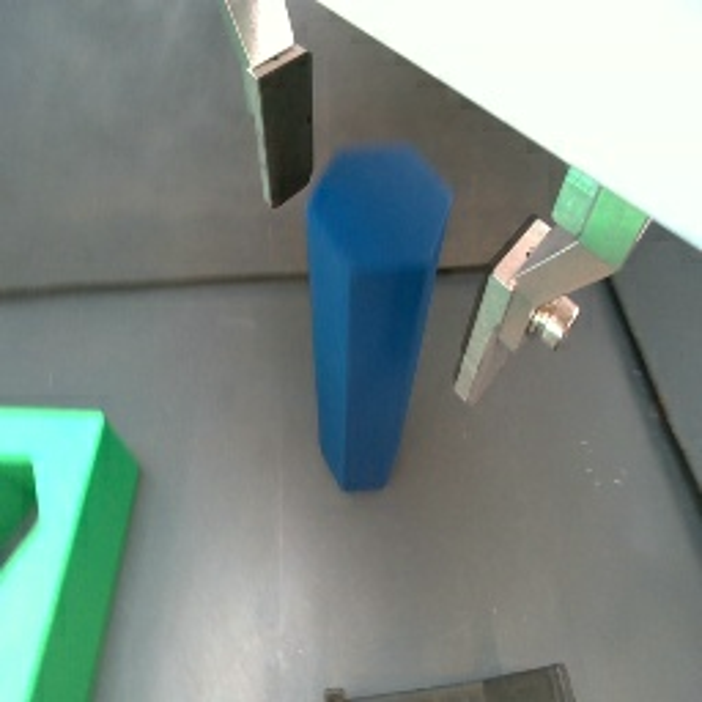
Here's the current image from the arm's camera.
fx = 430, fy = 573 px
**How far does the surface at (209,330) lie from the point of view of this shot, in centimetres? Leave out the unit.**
30.7

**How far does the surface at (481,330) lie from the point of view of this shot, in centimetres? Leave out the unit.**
11.5

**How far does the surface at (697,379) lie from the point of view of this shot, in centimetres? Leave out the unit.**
26.4

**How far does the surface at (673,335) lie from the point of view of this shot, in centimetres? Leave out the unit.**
28.0

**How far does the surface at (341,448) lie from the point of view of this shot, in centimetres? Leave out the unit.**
21.8

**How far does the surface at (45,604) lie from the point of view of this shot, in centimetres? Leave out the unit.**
18.3

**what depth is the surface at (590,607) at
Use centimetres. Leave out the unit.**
23.2

